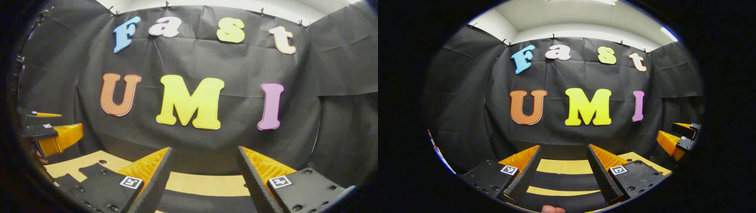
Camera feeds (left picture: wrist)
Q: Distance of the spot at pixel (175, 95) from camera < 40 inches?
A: Yes
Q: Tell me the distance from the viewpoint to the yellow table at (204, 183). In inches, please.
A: 24.5 inches
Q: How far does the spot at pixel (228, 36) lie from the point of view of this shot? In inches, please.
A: 28.1 inches
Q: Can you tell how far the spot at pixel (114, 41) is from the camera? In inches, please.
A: 28.1 inches
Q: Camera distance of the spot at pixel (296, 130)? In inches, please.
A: 25.0 inches
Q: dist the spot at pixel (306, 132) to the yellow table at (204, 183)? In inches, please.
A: 30.7 inches
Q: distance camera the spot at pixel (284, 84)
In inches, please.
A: 25.3 inches
